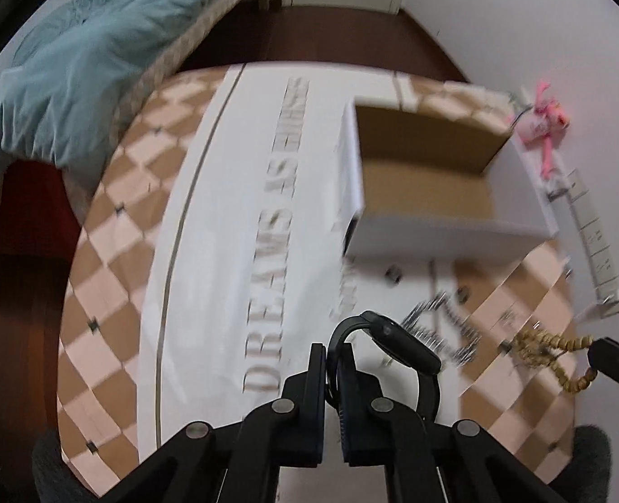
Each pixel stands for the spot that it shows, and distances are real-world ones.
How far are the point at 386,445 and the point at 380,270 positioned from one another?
6.96 inches

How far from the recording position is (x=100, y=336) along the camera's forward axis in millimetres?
193

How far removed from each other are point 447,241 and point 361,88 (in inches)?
10.18

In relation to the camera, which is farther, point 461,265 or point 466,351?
point 461,265

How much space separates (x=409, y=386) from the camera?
187 millimetres

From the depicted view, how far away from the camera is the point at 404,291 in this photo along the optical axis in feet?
0.717

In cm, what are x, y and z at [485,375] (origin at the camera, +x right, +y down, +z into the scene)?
(15.3, 10.6, 18.8)

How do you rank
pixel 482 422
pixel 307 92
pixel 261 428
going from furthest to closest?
1. pixel 307 92
2. pixel 482 422
3. pixel 261 428

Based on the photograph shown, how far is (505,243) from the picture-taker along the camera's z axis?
0.643ft

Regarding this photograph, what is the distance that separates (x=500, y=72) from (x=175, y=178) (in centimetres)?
127.5

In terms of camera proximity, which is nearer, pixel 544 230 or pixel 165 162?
pixel 544 230

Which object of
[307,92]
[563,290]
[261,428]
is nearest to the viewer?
[261,428]

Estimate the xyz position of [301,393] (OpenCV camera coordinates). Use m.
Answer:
(-0.003, 0.044, 0.078)

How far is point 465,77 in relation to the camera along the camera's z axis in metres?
1.056

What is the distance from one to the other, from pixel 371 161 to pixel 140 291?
0.254 m

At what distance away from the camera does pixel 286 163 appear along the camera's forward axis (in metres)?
0.269

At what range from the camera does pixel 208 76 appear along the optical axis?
1.126 ft

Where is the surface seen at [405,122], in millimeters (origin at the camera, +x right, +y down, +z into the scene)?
(87, -124, 230)

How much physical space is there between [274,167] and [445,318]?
21.3 centimetres

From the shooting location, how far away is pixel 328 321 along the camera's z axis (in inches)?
8.17

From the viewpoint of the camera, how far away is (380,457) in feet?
0.182

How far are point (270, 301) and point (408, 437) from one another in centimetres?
16.8

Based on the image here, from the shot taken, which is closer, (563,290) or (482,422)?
(482,422)
